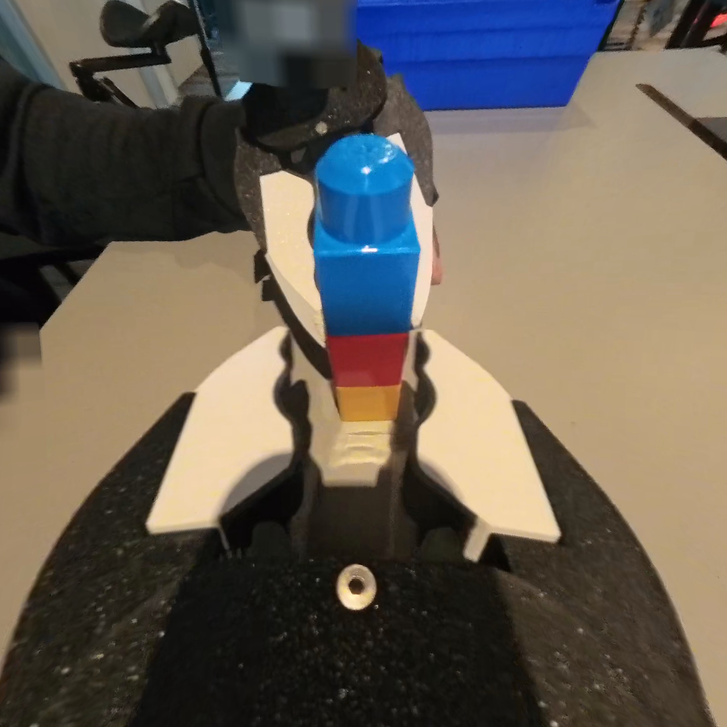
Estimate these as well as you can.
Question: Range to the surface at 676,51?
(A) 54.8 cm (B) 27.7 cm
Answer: A

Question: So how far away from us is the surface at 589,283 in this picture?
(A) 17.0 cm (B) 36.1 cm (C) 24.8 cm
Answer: C

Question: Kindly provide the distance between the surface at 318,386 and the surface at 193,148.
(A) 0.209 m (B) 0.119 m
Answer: A

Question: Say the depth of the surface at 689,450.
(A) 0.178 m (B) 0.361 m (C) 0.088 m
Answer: A

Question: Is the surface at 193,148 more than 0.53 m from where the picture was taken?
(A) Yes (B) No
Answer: B

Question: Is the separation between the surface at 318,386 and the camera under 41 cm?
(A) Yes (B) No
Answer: A

